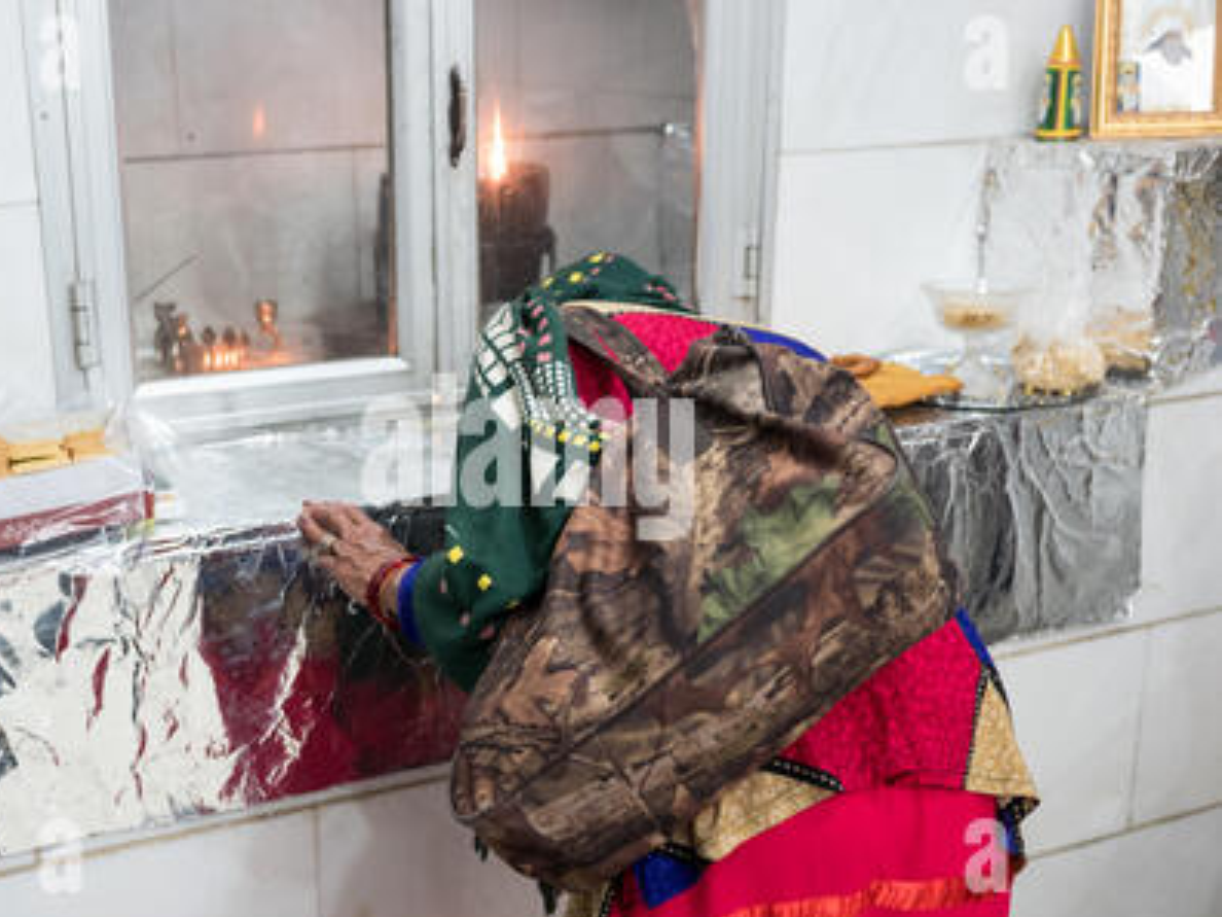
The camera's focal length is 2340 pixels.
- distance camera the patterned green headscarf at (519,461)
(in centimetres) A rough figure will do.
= 225
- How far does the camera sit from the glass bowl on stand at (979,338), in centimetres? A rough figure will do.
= 297
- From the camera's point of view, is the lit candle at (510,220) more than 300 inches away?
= Nope
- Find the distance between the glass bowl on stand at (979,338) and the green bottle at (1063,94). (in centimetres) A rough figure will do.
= 36
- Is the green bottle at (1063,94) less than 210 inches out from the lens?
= Yep
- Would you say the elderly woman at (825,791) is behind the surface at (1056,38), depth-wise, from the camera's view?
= Nope
